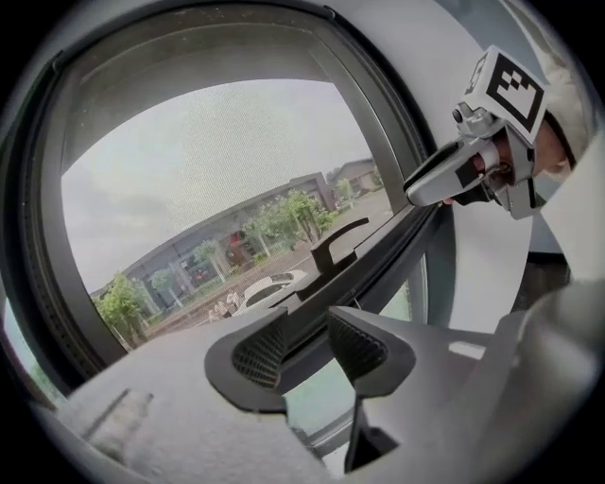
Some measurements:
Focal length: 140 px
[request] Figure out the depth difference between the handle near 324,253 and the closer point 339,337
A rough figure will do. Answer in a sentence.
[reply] The front-to-back separation from point 339,337 back to the handle near 324,253 is 5 inches.
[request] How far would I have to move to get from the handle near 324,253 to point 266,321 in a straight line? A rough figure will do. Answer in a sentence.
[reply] Taking depth into account, the handle near 324,253 and point 266,321 are 6 inches apart.
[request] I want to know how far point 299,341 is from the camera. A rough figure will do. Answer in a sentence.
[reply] Point 299,341 is at a depth of 6 inches.
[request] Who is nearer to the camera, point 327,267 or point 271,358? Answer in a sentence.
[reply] Out of point 327,267 and point 271,358, closest to the camera is point 271,358.
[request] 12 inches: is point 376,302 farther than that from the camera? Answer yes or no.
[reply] no
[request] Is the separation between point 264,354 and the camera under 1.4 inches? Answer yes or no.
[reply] no
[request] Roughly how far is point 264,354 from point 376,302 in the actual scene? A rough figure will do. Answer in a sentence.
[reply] Measured point to point, point 264,354 and point 376,302 are 8 inches apart.
